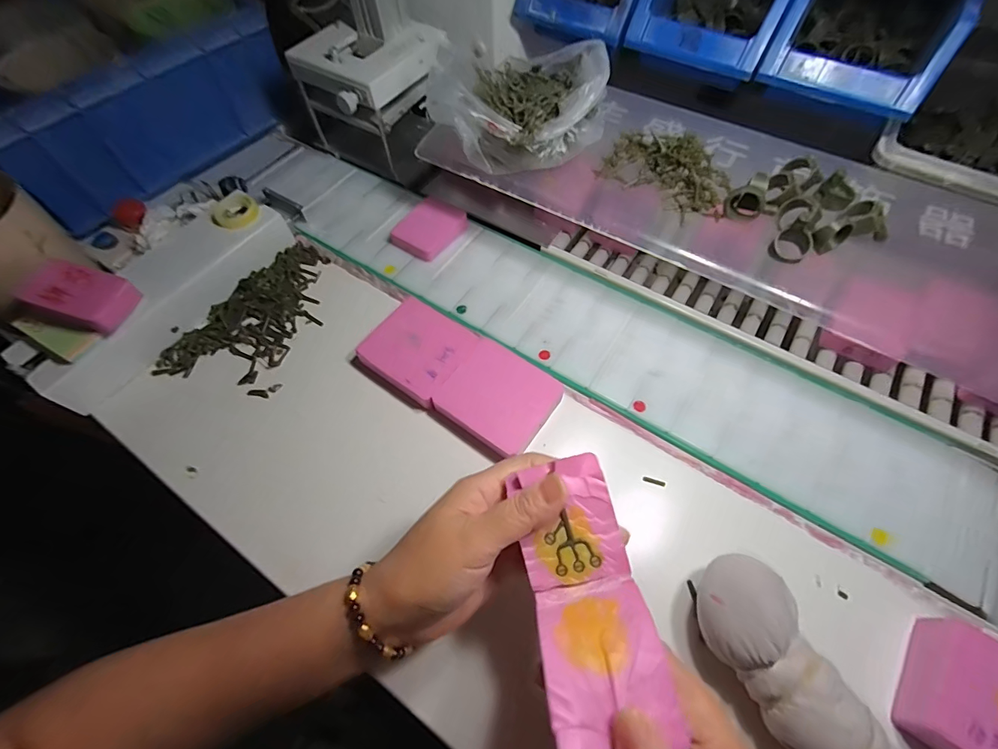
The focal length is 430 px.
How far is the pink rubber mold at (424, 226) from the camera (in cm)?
46.5
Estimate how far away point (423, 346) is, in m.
0.385
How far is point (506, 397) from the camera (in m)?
0.366
